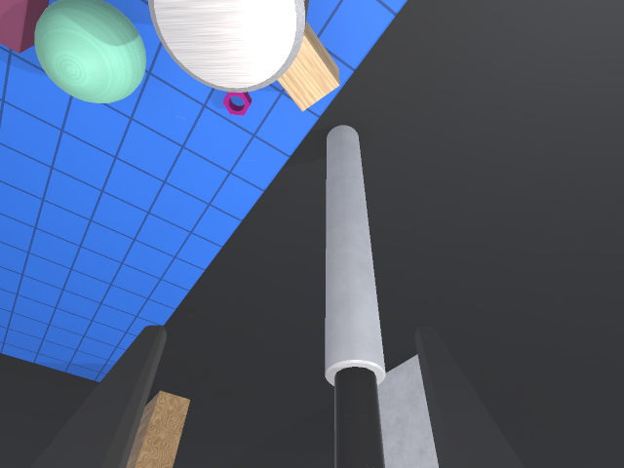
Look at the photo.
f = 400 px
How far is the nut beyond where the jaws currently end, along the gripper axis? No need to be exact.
~238 millimeters
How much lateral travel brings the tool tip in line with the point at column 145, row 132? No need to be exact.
Left 144 millimeters
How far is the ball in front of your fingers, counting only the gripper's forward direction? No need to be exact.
~180 millimeters
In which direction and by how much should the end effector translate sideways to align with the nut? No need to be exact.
Left 60 millimeters
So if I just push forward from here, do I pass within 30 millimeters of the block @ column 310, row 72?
Yes
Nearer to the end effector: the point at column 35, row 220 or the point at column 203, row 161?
The point at column 203, row 161
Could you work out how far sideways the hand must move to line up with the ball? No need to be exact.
Left 133 millimeters
